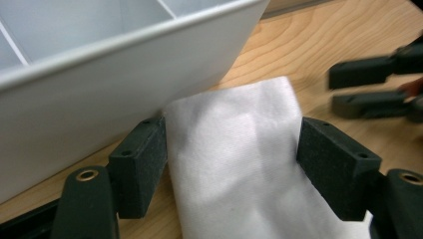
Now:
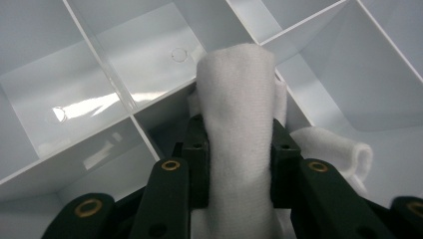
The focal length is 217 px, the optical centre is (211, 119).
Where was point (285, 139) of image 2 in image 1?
on the gripper
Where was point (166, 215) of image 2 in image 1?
on the gripper
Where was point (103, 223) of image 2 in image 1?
on the gripper
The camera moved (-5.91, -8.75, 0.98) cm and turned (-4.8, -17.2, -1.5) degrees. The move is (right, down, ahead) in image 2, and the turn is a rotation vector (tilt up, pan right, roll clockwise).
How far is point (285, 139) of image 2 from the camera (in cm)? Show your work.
Same point in image 1: it moves with the camera, so can't triangulate
Estimated depth ≈ 8.3 cm
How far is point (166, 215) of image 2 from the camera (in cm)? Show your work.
Same point in image 1: it moves with the camera, so can't triangulate
Estimated depth ≈ 5.2 cm
